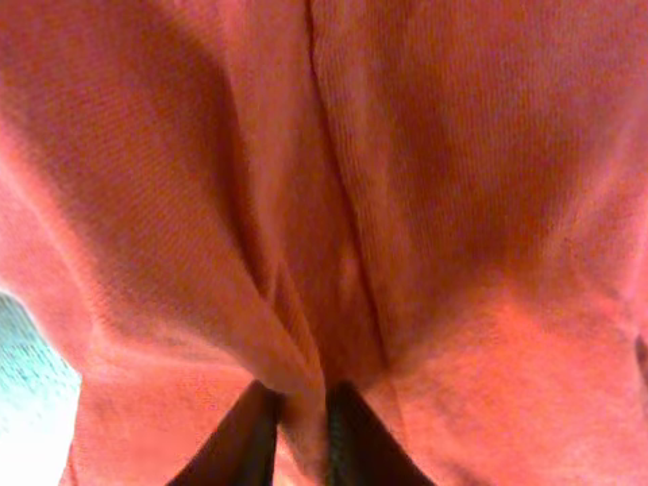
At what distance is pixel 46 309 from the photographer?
0.327 feet

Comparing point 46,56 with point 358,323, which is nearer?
point 46,56

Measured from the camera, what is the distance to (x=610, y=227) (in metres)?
0.093

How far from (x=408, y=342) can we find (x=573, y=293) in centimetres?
3.6

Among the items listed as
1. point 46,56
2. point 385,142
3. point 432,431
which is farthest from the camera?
point 432,431

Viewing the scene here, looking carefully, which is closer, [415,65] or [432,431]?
[415,65]

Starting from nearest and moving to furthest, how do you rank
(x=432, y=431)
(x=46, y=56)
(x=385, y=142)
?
(x=46, y=56)
(x=385, y=142)
(x=432, y=431)

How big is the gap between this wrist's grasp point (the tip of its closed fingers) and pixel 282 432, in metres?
0.007

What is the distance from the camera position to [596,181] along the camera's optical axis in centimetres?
8.8

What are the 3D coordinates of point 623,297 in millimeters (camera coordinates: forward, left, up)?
(97, -64, -12)

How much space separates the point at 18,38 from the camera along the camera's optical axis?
2.49 inches

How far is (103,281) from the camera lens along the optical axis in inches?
3.13

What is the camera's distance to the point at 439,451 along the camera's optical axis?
0.110m

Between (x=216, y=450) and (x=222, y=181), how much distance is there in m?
0.047

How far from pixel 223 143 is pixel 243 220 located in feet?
0.050

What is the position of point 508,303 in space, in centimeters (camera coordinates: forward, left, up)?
(9.7, -4.0, -1.3)

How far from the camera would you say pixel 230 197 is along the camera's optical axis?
8.4cm

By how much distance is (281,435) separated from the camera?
0.095 meters

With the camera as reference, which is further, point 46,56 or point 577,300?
point 577,300

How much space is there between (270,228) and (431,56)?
4.4cm

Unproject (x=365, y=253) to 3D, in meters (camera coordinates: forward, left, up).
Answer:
(0.094, -0.009, -0.002)

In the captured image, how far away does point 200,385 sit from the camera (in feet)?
0.341

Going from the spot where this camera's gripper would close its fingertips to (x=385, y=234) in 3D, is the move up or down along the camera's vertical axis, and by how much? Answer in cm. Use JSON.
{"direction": "up", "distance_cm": 3.6}

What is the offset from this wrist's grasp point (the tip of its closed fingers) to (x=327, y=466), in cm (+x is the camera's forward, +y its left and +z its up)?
(0.5, -0.6, -1.6)

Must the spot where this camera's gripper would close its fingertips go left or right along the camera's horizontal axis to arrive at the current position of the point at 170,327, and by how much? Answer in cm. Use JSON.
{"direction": "left", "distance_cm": 2.5}

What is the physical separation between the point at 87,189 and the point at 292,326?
0.048 m

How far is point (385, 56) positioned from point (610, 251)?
6.2cm
